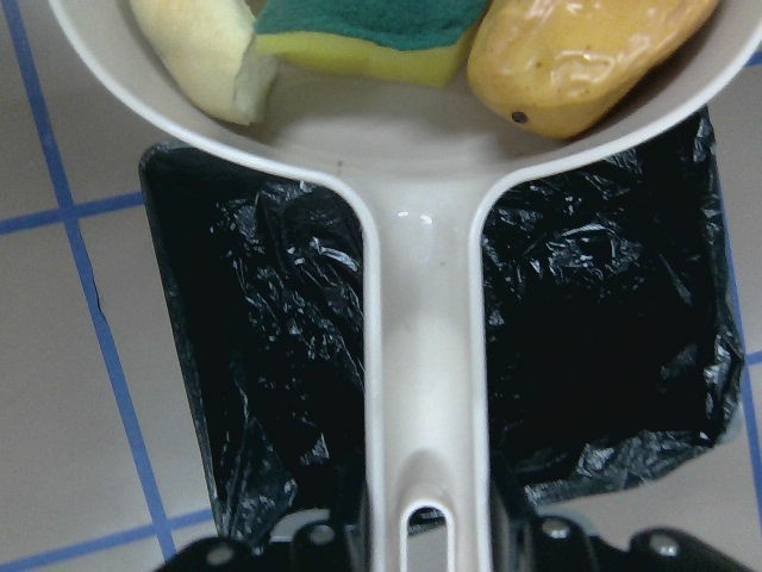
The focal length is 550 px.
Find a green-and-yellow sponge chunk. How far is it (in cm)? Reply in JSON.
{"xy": [395, 41], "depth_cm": 19.3}
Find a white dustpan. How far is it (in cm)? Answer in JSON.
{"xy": [422, 161], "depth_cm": 20.3}
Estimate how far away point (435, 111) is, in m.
0.21
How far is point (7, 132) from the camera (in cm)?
36.7
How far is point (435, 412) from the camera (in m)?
0.15
